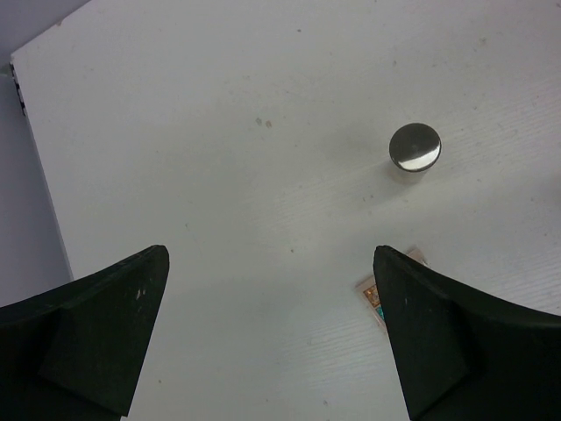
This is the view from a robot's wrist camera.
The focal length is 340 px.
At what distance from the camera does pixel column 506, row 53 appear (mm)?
291
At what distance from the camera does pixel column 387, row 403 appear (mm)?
320
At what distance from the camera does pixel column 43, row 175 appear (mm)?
460
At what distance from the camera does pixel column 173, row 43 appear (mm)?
385
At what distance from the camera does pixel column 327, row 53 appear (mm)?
336
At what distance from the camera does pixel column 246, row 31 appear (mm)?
360
